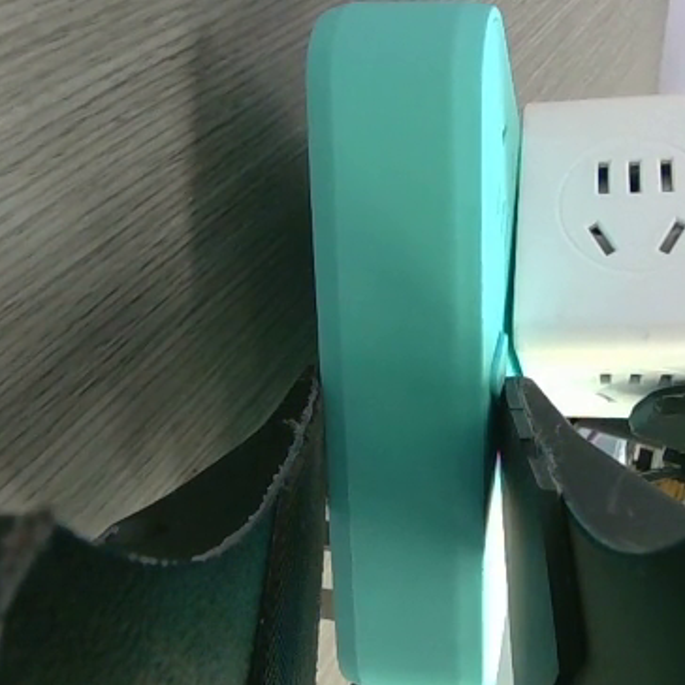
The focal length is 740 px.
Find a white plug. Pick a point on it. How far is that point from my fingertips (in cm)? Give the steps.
Where the fingertips would meet: pixel (421, 384), depth ~ 14.9 cm
White plug: pixel (672, 266), depth ~ 14.4 cm
Forward = object depth - fingertip depth = 14.4 - 14.9 = -0.5 cm
Right of the fingertips ~ 4.9 cm
Down from the fingertips ~ -2.4 cm
Total distance = sqrt(forward**2 + right**2 + down**2) = sqrt((-0.5)**2 + 4.9**2 + (-2.4)**2) = 5.5 cm
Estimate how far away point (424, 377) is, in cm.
12.5
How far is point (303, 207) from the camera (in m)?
0.171
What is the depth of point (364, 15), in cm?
11.6
